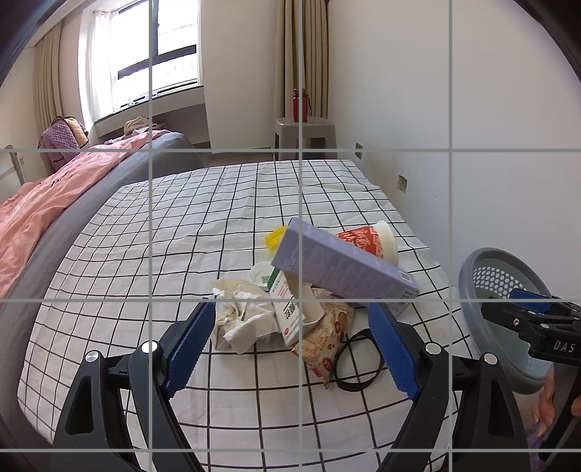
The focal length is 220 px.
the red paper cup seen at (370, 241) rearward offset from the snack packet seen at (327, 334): 2.2 inches.
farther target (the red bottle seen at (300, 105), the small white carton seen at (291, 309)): The red bottle.
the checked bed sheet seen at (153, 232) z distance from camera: 13.8 inches.
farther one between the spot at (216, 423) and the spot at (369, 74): The spot at (369, 74).
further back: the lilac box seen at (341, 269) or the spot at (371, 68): The spot at (371, 68).
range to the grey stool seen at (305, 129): 37.7 inches.
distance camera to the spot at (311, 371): 7.3 inches.
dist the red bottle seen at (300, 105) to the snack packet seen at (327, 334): 43.7 inches.
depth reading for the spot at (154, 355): 2.5 inches.
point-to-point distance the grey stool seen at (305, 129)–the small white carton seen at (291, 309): 39.1 inches.
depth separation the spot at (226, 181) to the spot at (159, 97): 41.5 inches.
